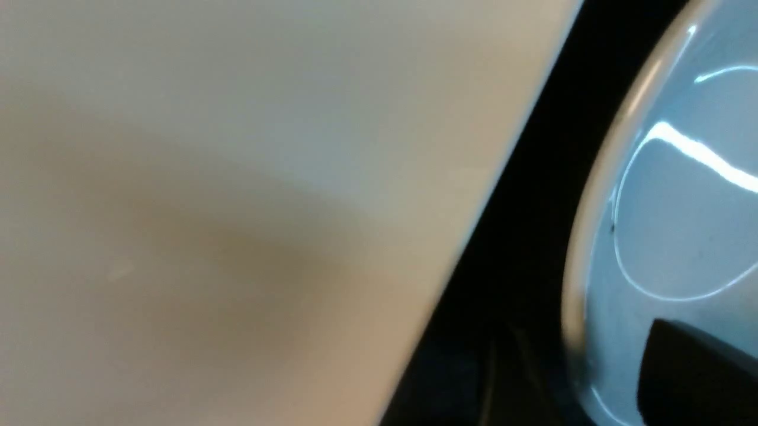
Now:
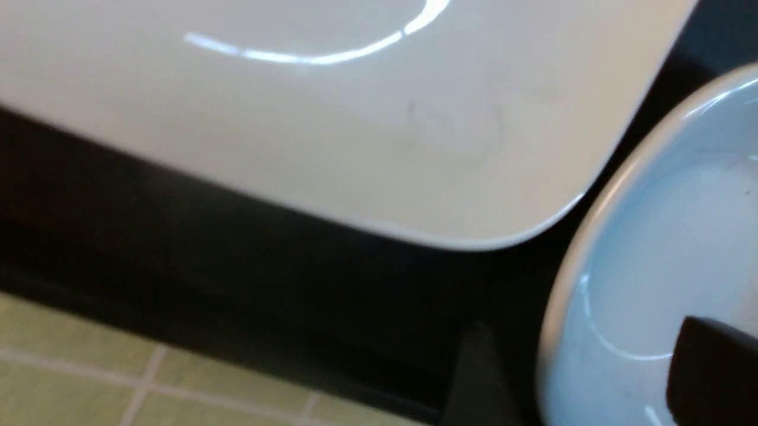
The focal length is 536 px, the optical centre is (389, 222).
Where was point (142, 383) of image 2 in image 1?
out of view
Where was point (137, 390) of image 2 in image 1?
out of view
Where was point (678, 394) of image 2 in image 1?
on the gripper
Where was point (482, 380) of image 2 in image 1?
on the gripper
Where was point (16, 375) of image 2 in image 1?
out of view
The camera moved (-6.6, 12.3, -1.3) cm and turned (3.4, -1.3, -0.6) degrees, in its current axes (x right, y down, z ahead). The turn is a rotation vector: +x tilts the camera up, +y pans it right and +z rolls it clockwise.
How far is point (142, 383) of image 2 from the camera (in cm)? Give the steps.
Same point in image 1: out of view, so can't triangulate
Estimated depth ≈ 13.3 cm
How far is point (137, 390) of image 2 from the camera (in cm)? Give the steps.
Same point in image 1: out of view, so can't triangulate
Estimated depth ≈ 13.3 cm
